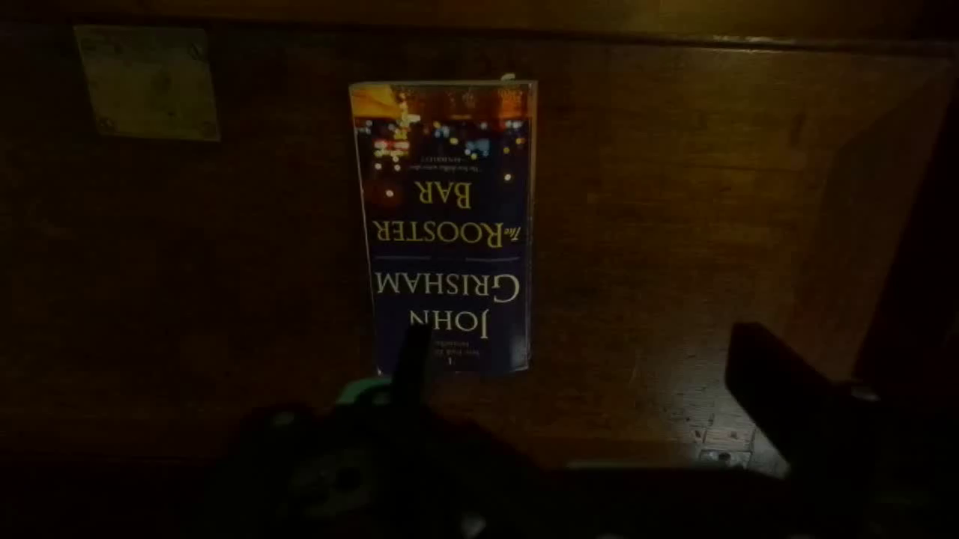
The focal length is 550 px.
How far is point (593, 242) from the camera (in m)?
0.379
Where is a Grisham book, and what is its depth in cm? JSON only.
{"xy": [444, 132], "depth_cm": 32.7}
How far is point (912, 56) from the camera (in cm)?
32.6
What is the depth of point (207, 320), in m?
0.412
